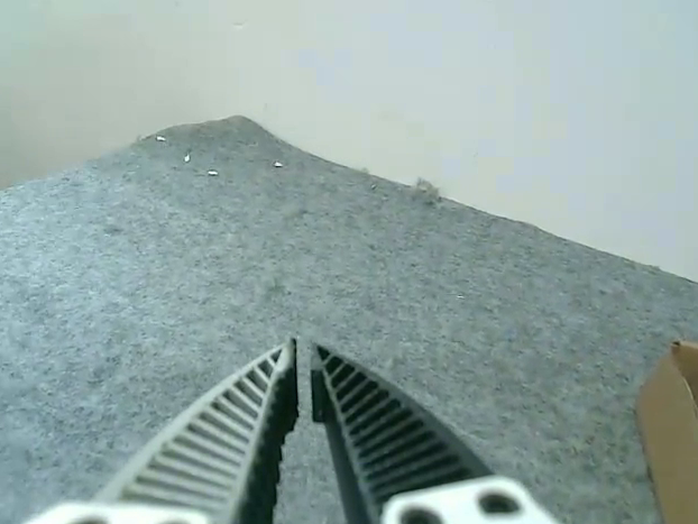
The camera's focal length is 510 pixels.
Estimate how far from the lens the spot at x=386, y=290 is.
(a) 153.9 cm
(b) 293.6 cm
(c) 80.7 cm
(d) 42.3 cm
-> d
Give the depth of the spot at x=358, y=322 relative to the camera.
(a) 12.8 cm
(b) 7.4 cm
(c) 38.8 cm
(d) 22.3 cm
-> c
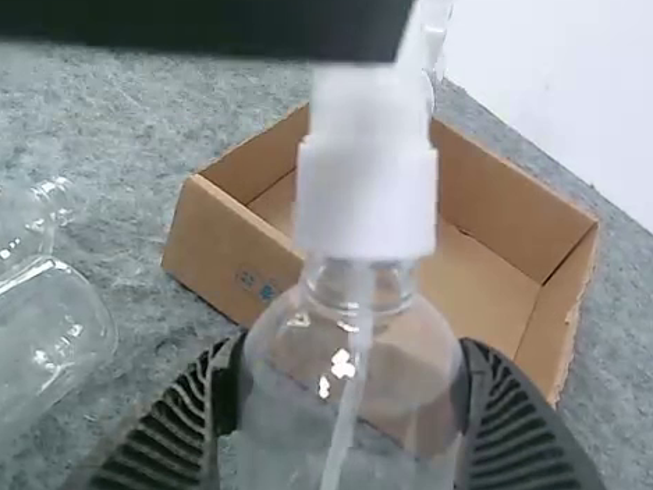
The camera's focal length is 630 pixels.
Estimate how far from the lens the spot at x=352, y=489 is.
(a) 11.6 cm
(b) 25.4 cm
(c) 55.7 cm
(d) 122.1 cm
-> a
Give the depth of the spot at x=223, y=320 relative to the camera.
(a) 54.9 cm
(b) 27.1 cm
(c) 38.5 cm
(d) 78.1 cm
-> b
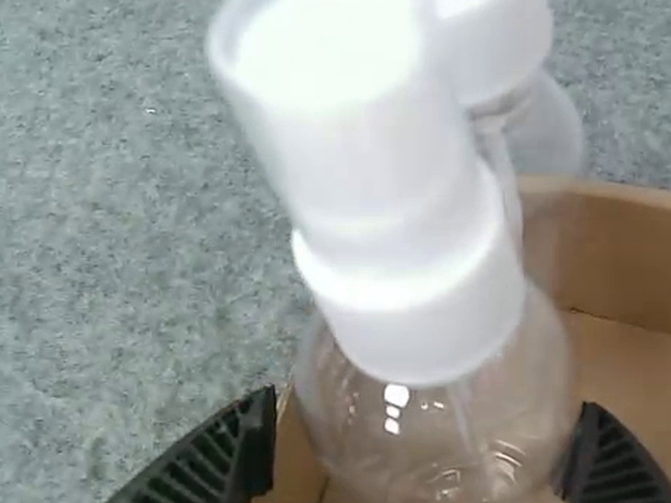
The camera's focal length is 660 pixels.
Estimate how far from the lens the spot at x=577, y=90 is.
(a) 48.8 cm
(b) 25.6 cm
-> b
Give the depth of the spot at x=19, y=471 relative to the camera.
(a) 9.2 cm
(b) 40.5 cm
(c) 4.3 cm
(d) 19.3 cm
-> d
